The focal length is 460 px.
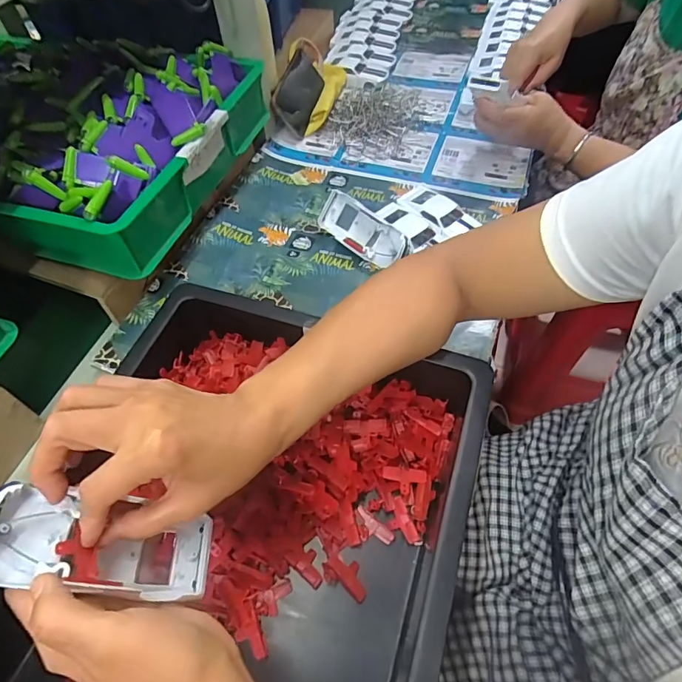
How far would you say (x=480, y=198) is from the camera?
0.656 meters

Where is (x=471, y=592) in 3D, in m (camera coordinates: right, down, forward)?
(0.127, 0.245, 0.459)

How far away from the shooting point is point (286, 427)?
30.5 centimetres

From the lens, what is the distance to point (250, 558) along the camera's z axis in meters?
0.386

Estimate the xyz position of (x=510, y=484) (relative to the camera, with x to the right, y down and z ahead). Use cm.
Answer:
(17.8, 15.1, 49.4)

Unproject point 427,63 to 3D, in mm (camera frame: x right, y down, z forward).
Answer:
(168, -541, 887)

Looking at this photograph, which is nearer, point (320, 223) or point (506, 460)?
point (506, 460)

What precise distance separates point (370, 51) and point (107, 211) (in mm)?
665

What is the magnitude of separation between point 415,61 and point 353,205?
0.482 meters

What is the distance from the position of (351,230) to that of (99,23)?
0.542m

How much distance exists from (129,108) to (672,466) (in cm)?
60.8

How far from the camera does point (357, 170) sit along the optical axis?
27.82 inches

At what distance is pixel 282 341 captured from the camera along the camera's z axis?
0.440 meters

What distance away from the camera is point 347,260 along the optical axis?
0.595m

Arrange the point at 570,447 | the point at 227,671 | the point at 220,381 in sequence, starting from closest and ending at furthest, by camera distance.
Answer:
the point at 227,671 < the point at 220,381 < the point at 570,447

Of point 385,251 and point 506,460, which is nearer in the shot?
point 506,460

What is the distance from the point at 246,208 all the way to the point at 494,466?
465mm

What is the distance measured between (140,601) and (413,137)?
723 mm

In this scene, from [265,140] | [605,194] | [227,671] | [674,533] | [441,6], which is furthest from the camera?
[441,6]

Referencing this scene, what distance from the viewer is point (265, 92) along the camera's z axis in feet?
2.200

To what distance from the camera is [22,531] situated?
0.258m

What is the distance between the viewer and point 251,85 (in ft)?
2.005

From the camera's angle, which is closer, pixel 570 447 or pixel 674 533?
pixel 674 533
